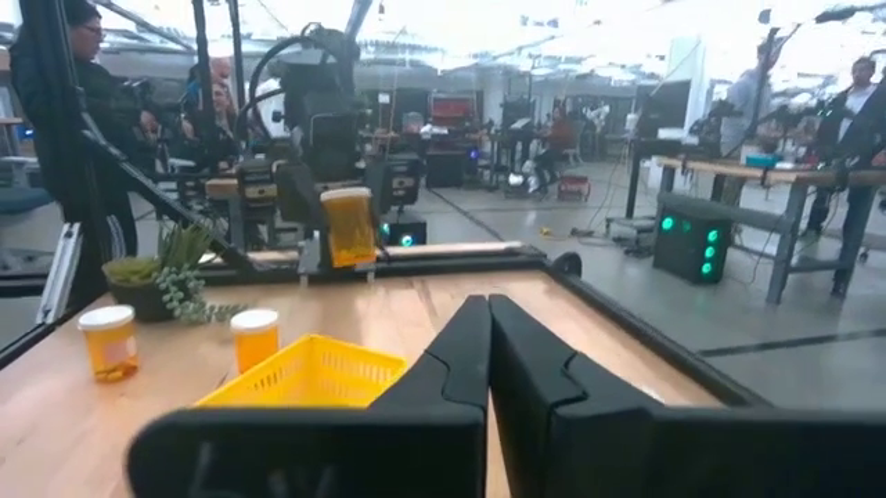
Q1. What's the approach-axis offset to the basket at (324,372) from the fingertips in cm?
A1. 25.9 centimetres forward.

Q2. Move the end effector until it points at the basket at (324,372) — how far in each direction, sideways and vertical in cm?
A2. 12.4 centimetres left and 20.0 centimetres down in the gripper's own frame.

